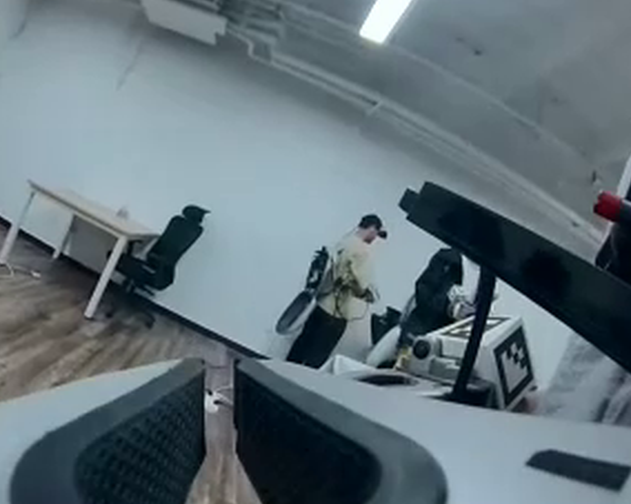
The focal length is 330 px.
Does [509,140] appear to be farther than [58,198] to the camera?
Yes

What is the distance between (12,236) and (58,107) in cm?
177.0

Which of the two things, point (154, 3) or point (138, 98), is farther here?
point (138, 98)

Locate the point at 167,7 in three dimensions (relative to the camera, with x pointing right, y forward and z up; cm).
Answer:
(-132.3, 249.9, 237.7)

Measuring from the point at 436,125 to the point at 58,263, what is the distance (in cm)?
407.4

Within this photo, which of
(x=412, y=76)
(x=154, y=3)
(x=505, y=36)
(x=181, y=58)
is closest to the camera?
(x=154, y=3)

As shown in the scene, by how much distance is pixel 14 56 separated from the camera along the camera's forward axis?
2.52 meters

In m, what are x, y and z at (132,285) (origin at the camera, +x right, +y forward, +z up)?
(-1.689, 2.858, -0.363)

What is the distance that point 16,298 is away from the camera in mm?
1712

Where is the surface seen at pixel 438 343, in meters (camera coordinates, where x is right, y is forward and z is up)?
(0.115, 0.319, -0.084)

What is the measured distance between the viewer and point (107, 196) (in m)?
2.97

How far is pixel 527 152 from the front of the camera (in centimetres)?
415.5

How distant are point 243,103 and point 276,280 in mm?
1919

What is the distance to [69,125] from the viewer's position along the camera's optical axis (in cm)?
280.7

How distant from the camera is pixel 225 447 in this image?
1737 mm

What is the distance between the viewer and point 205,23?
263.9cm

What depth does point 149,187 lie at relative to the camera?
121.38 inches

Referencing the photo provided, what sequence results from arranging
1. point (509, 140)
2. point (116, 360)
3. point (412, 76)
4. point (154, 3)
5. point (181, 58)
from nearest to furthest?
1. point (116, 360)
2. point (154, 3)
3. point (181, 58)
4. point (412, 76)
5. point (509, 140)

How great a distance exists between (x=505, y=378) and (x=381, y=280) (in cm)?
350.6

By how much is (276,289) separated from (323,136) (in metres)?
1.69

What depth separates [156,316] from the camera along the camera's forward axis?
3010mm

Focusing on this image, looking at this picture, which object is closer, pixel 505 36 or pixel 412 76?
pixel 505 36

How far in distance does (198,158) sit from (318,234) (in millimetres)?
1476
